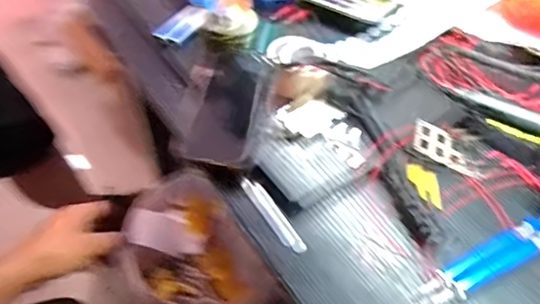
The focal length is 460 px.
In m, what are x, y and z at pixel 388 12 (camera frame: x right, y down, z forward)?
(0.157, -0.184, 0.608)

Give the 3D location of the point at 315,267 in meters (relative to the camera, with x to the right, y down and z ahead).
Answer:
(0.041, 0.104, 0.413)

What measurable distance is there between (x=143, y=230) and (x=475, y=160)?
600 millimetres

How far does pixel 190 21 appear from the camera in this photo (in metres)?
0.60

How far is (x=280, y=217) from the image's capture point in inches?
17.24

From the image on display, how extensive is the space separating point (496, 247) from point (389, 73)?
0.756ft

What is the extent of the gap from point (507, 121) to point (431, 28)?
0.18 m

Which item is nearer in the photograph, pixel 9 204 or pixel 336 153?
pixel 336 153

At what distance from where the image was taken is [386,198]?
48.9 cm

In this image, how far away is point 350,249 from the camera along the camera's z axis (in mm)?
426

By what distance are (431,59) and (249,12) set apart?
230 mm

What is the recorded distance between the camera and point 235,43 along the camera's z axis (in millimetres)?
564

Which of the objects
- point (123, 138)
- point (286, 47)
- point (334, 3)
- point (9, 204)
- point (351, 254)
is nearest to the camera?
point (351, 254)

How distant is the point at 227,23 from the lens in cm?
55.1

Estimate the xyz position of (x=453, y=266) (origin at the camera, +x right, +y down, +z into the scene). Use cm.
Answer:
(16.0, 9.9, 40.1)

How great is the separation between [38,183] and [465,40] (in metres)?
0.78

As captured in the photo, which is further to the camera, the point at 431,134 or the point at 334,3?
the point at 334,3

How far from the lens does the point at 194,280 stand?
2.647ft

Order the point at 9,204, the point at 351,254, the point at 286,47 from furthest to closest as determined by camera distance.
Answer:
the point at 9,204 > the point at 286,47 > the point at 351,254

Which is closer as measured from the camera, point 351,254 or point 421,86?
point 351,254

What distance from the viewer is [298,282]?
16.01 inches

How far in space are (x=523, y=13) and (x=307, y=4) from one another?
28.5 centimetres

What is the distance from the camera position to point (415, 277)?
1.353 feet
